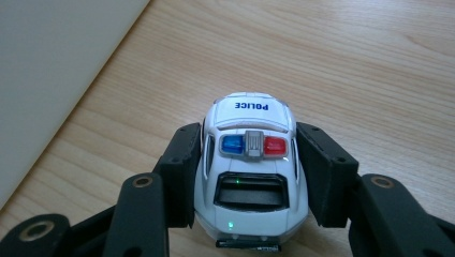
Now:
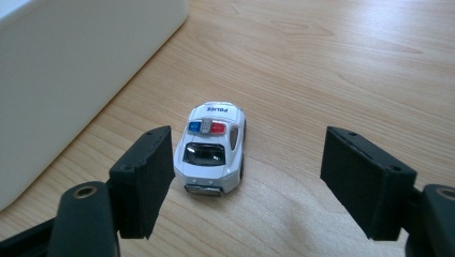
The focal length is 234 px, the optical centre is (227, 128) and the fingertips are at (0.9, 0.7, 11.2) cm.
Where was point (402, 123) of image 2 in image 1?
out of view
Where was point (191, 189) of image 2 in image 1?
[227, 246]
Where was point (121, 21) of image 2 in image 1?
out of view
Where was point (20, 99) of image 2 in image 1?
out of view
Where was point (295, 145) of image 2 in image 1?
[359, 154]
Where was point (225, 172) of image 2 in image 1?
[290, 223]
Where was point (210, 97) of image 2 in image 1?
[222, 87]
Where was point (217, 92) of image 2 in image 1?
[230, 78]
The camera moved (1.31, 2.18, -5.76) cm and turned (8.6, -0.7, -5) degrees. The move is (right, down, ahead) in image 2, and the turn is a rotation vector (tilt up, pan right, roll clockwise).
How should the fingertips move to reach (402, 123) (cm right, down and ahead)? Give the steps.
In image 1: out of view, so can't triangulate
Depth ≈ 16.2 cm
Right of the camera ≈ 12.3 cm
Down from the camera ≈ -0.3 cm
From the fingertips = (right, down, depth) − fingertips = (12.3, -0.3, 16.2) − (0.9, 0.7, 11.2) = (11.4, -1.0, 5.0) cm
Would the fingertips close on that exact spot? no
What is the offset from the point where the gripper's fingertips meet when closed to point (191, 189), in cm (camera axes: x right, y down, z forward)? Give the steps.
In image 1: (227, 246)
Lens distortion: small
Without the rotation = (227, 246) rotated by (-8.6, 0.7, 5) degrees = (217, 294)
Parallax in y = 294 − 189 = 105 px
Pixels from centre = 294 − 128 = 166 px
Depth = (focal length × move down − pixels from centre × move ahead) / parallax = (234 × 2.18 − 166 × (-5.76)) / 105 = (510.12 − (-956.16)) / 105 = 1466.28 / 105 = 14.0 cm
Right of the camera = (x − centre x) × depth / focal length = (191 − 227) × 14.0 / 234 = -2.2 cm
Down from the camera = (y − centre y) × depth / focal length = (189 − 128) × 14.0 / 234 = 3.6 cm
From the fingertips = (right, down, depth) − fingertips = (-2.2, 3.6, 14.0) − (0.9, 0.7, 11.2) = (-3.1, 2.9, 2.8) cm
Would the fingertips close on that exact spot? no
